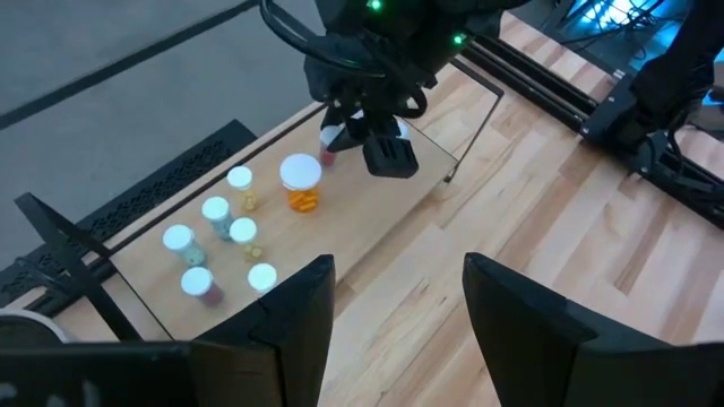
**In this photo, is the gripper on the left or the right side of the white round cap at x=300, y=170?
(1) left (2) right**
(2) right

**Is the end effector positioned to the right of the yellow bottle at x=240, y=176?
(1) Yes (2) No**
(1) Yes

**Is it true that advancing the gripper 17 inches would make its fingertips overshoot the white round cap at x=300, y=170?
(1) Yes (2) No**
(1) Yes

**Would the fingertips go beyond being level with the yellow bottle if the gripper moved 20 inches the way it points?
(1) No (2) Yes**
(2) Yes

